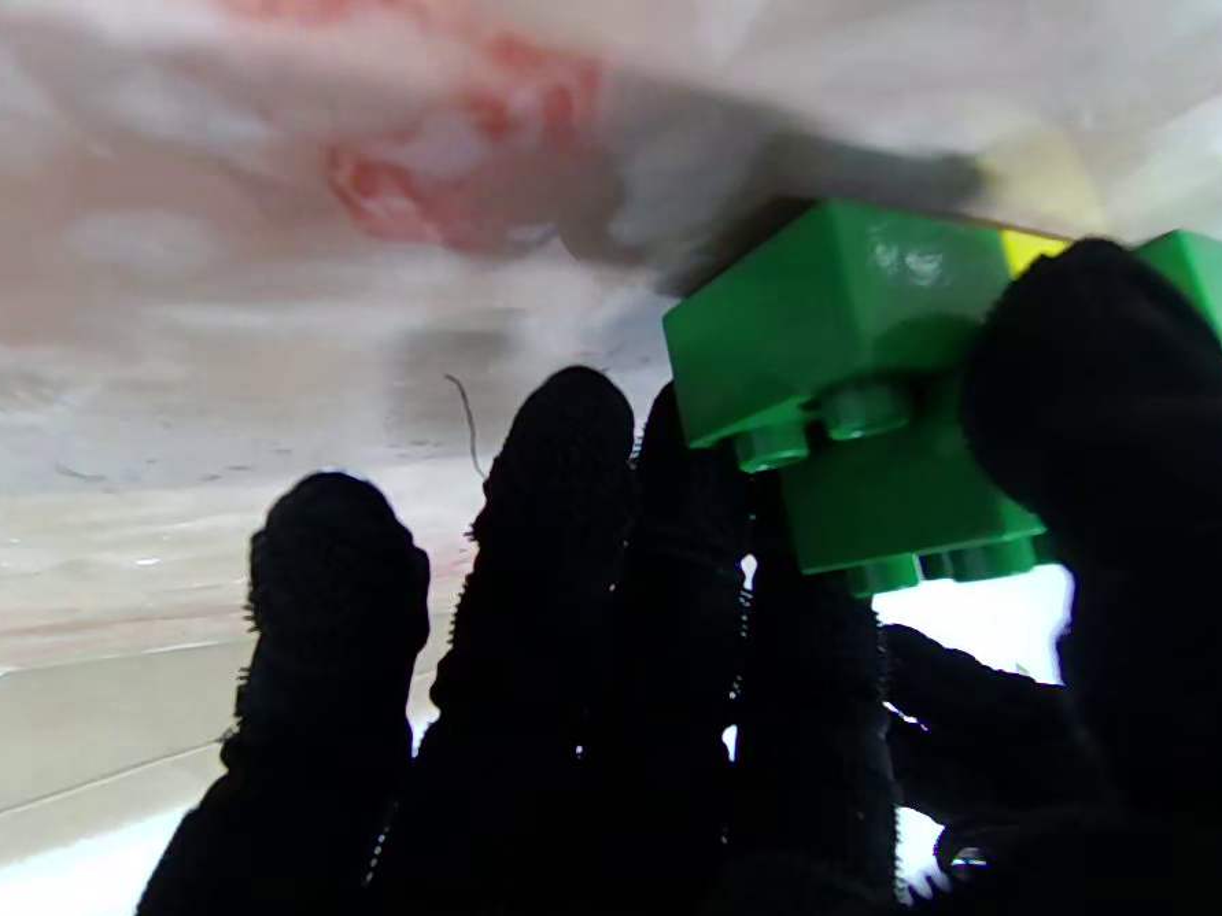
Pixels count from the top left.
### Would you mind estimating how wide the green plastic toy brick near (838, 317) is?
Approx. 2.5cm

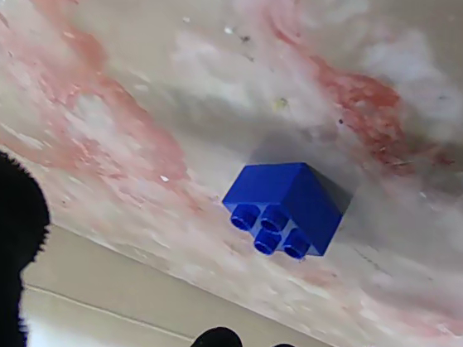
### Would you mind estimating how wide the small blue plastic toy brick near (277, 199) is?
Approx. 4.5cm

